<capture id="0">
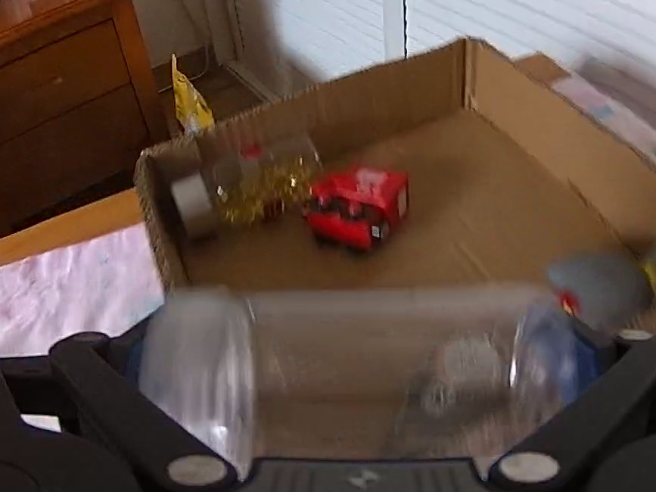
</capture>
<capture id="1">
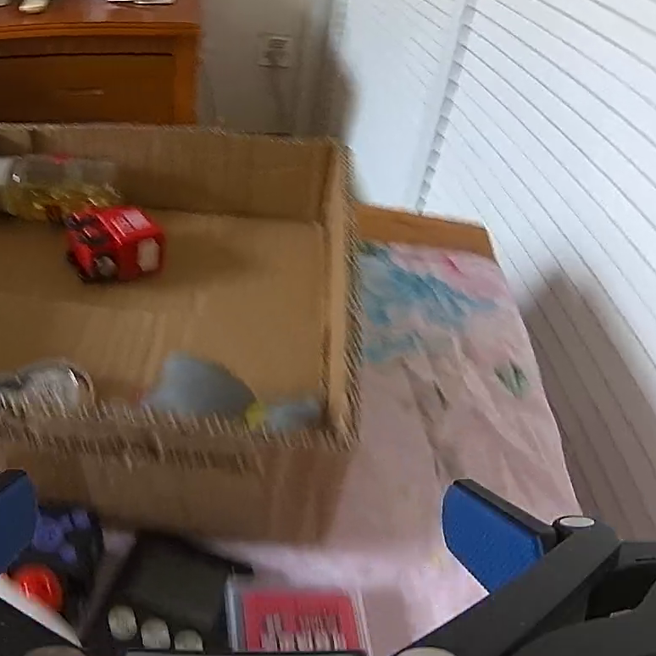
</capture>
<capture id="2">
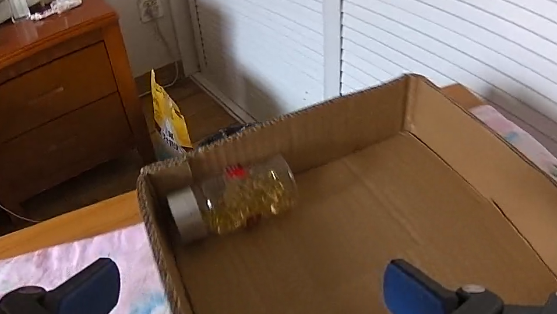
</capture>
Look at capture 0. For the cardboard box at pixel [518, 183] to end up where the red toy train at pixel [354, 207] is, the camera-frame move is 4.3 in left, 0.5 in down and 1.8 in back.
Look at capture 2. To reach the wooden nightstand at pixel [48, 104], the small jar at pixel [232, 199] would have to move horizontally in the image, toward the left.
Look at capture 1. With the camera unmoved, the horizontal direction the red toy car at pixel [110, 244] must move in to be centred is right.
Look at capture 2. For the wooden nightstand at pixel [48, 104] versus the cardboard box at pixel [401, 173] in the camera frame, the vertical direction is up.
